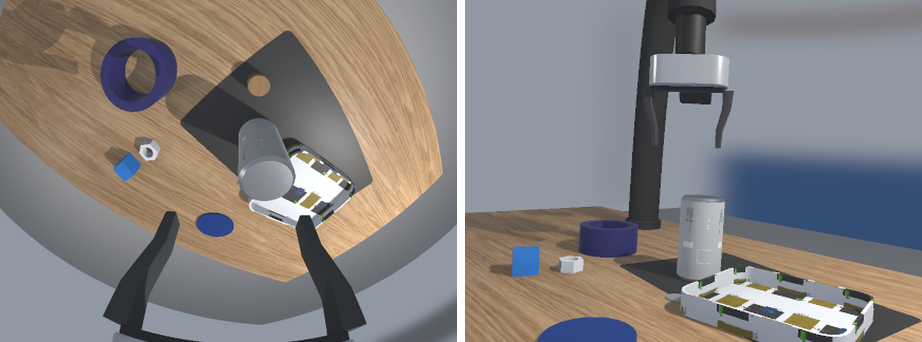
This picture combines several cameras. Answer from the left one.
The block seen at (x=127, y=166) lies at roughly 32.0 centimetres from the camera.
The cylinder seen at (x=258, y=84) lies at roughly 23.6 centimetres from the camera.
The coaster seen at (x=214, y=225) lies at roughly 44.4 centimetres from the camera.
